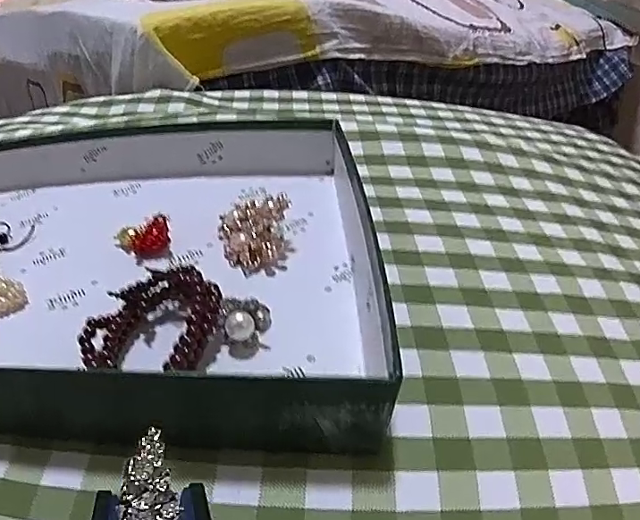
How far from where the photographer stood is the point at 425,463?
172mm

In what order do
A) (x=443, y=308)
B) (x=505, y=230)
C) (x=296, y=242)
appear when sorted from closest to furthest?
(x=443, y=308), (x=296, y=242), (x=505, y=230)

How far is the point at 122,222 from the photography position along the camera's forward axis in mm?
287

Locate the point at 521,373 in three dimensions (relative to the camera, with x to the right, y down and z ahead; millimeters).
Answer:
(84, 41, 211)

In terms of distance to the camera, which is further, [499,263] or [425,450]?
[499,263]

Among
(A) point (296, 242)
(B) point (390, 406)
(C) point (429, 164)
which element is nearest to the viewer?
(B) point (390, 406)

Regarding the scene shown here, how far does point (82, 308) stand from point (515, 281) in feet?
0.677

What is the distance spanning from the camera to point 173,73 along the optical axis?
54.7 centimetres

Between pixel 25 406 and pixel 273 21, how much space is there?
1.876 feet

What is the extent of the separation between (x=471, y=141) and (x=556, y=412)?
0.247 m

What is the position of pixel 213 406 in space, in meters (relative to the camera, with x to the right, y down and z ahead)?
(-0.031, 0.043, 0.155)

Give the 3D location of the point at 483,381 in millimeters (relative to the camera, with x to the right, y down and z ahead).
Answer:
(65, 43, 204)

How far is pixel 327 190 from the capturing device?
0.321 metres

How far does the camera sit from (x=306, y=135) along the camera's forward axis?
328 mm

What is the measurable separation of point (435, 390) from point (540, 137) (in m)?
0.404

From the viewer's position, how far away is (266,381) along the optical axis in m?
0.148

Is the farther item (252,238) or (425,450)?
(252,238)

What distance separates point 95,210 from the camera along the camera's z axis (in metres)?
0.300

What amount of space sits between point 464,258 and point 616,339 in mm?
88

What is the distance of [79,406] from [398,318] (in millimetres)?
135

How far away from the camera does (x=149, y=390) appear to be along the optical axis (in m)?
0.150

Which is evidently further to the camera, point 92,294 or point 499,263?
point 499,263

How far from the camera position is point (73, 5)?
0.694 meters
